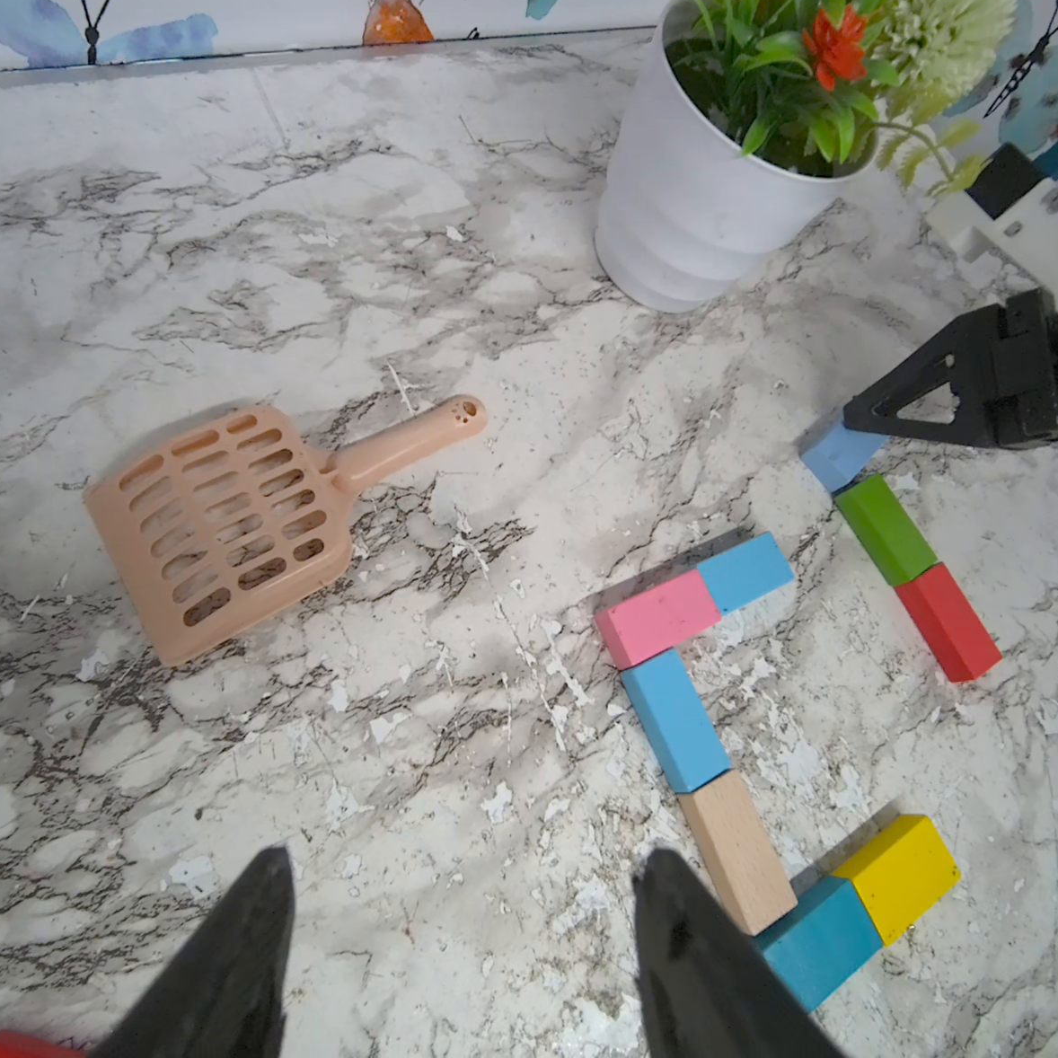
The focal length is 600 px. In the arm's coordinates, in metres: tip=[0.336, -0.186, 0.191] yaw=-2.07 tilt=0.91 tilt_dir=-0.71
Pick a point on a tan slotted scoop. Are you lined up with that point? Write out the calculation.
Tan slotted scoop: pixel (223, 521)
Spot straight below the gripper: (355, 834)
Gap right in the picture ≈ -0.067 m
Gap up in the picture ≈ 0.116 m
Picture right, in the arm's axes = (cos(yaw), sin(yaw)) = (cos(-2.07), sin(-2.07)) = (-0.479, -0.878)
Picture up, in the arm's axes = (-sin(yaw), cos(yaw)) = (0.878, -0.479)
Move = gap right × picture right + gap up × picture up = -0.067 × (-0.479, -0.878) + 0.116 × (0.878, -0.479) = (0.134, 0.003) m
Target = tip + move = (0.336, -0.186) + (0.134, 0.003) = (0.470, -0.183) m
Length of the move = √(0.134² + 0.003²) = 0.134 m
Lined up (within 0.02 m)? 0.134 ≥ 0.02, so no
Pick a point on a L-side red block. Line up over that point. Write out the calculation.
L-side red block: pixel (947, 621)
Spot straight below the gripper: (355, 834)
Gap right in the picture ≈ 0.334 m
Gap up in the picture ≈ 0.102 m
Picture right, in the arm's axes = (cos(yaw), sin(yaw)) = (cos(-2.07), sin(-2.07)) = (-0.479, -0.878)
Picture up, in the arm's axes = (-sin(yaw), cos(yaw)) = (0.878, -0.479)
Move = gap right × picture right + gap up × picture up = 0.334 × (-0.479, -0.878) + 0.102 × (0.878, -0.479) = (-0.070, -0.342) m
Target = tip + move = (0.336, -0.186) + (-0.070, -0.342) = (0.266, -0.528) m
Length of the move = √((-0.070)² + (-0.342)²) = 0.349 m
Lined up already (within 0.02 m)? 0.349 ≥ 0.02, so no
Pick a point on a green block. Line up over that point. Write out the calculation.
Green block: pixel (869, 506)
Spot straight below the gripper: (355, 834)
Gap right in the picture ≈ 0.297 m
Gap up in the picture ≈ 0.166 m
Picture right, in the arm's axes = (cos(yaw), sin(yaw)) = (cos(-2.07), sin(-2.07)) = (-0.479, -0.878)
Picture up, in the arm's axes = (-sin(yaw), cos(yaw)) = (0.878, -0.479)
Move = gap right × picture right + gap up × picture up = 0.297 × (-0.479, -0.878) + 0.166 × (0.878, -0.479) = (0.003, -0.340) m
Target = tip + move = (0.336, -0.186) + (0.003, -0.340) = (0.339, -0.526) m
Length of the move = √(0.003² + (-0.340)²) = 0.340 m
Lined up already (within 0.02 m)? 0.340 ≥ 0.02, so no
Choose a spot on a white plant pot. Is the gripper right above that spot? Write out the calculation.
White plant pot: pixel (701, 210)
Spot straight below the gripper: (355, 834)
Gap right in the picture ≈ 0.153 m
Gap up in the picture ≈ 0.278 m
Picture right, in the arm's axes = (cos(yaw), sin(yaw)) = (cos(-2.07), sin(-2.07)) = (-0.479, -0.878)
Picture up, in the arm's axes = (-sin(yaw), cos(yaw)) = (0.878, -0.479)
Move = gap right × picture right + gap up × picture up = 0.153 × (-0.479, -0.878) + 0.278 × (0.878, -0.479) = (0.171, -0.267) m
Target = tip + move = (0.336, -0.186) + (0.171, -0.267) = (0.507, -0.453) m
Length of the move = √(0.171² + (-0.267)²) = 0.317 m
Lined up (within 0.02 m)? 0.317 ≥ 0.02, so no
